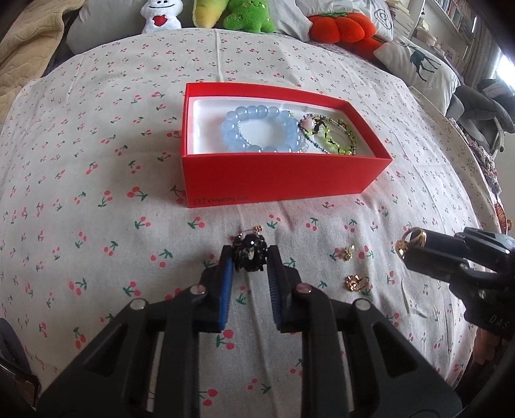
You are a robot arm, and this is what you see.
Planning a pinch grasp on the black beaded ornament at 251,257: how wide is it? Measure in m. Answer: About 0.022 meters.
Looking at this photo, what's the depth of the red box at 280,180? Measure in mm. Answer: About 138 millimeters.
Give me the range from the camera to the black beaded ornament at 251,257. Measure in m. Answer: About 0.116 meters.
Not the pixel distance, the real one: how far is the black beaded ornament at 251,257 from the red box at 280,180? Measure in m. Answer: About 0.057 meters.
